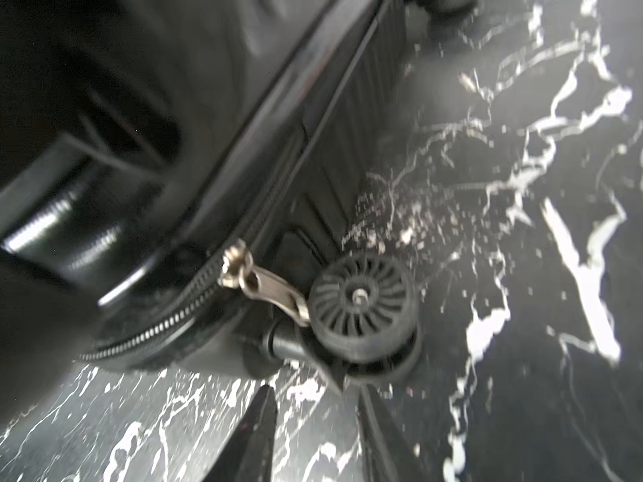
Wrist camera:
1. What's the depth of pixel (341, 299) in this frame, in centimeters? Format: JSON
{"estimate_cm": 12.7}
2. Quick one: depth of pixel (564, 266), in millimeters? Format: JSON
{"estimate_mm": 139}
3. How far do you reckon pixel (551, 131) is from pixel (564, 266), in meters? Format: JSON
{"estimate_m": 0.091}
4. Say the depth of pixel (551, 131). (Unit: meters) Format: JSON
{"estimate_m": 0.178}
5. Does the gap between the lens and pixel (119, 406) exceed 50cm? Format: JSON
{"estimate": false}
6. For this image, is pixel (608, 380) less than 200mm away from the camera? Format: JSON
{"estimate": true}
